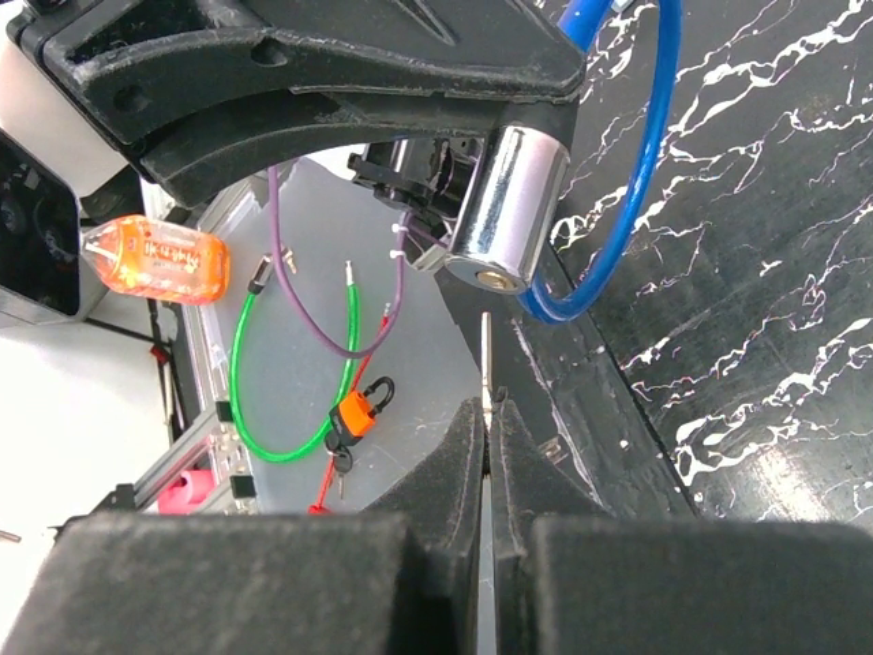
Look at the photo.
If the arm must grab whichever item is horizontally nearer the right edge of the image, which does it take, the cylinder at <513, 194> or the lock?
A: the lock B: the cylinder
B
Reading the photo row by row from the top, which of the cylinder at <513, 194> or the lock would you reach first?
A: the lock B: the cylinder
B
If this photo were rotated 180 degrees, would the cylinder at <513, 194> end up to the left or right of the lock?
A: right B: left
B
First claim: the lock is not nearer the camera than the cylinder at <513, 194>. Second claim: the cylinder at <513, 194> is not nearer the camera than the lock. Which is mistaken, the second claim or the first claim?
A: the first claim B: the second claim
B
